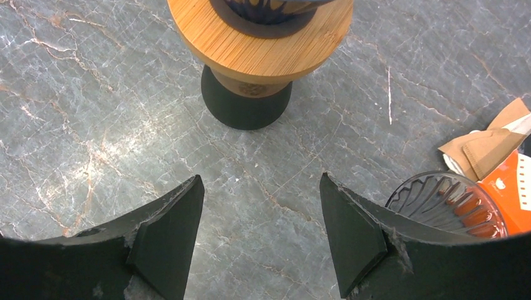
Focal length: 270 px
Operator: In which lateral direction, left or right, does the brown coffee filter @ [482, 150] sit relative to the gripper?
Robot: Right
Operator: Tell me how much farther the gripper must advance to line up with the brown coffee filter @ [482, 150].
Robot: 9.2 cm
